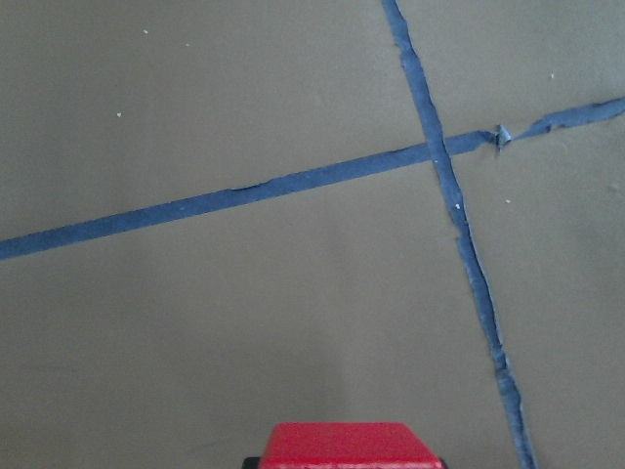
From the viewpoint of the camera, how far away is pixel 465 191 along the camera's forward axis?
23.3 cm

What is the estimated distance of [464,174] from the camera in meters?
0.235

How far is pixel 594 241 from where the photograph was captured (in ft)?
0.742

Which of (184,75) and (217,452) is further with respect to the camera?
(184,75)

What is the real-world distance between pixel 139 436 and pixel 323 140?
0.171 meters

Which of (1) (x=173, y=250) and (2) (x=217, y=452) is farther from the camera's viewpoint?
(1) (x=173, y=250)

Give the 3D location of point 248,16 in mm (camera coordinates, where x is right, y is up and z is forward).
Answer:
(-36, 125, 257)

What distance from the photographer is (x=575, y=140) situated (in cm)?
23.7

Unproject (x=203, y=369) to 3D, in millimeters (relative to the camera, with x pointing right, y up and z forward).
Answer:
(-53, -64, 218)

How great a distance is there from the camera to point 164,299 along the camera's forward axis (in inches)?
8.89

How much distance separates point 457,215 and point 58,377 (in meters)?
0.212

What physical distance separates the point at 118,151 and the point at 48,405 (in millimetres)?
131

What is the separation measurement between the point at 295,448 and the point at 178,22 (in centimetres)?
23.2

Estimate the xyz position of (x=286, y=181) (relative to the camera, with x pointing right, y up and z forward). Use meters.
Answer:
(-0.014, 0.029, 0.237)

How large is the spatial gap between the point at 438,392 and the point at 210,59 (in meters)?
0.211

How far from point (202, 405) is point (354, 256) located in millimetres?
102

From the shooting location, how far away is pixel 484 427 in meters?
0.210

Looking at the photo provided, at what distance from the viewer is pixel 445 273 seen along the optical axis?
0.225 meters

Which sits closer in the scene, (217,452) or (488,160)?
(217,452)

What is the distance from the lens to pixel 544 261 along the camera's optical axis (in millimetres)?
225

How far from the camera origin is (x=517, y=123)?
0.240m
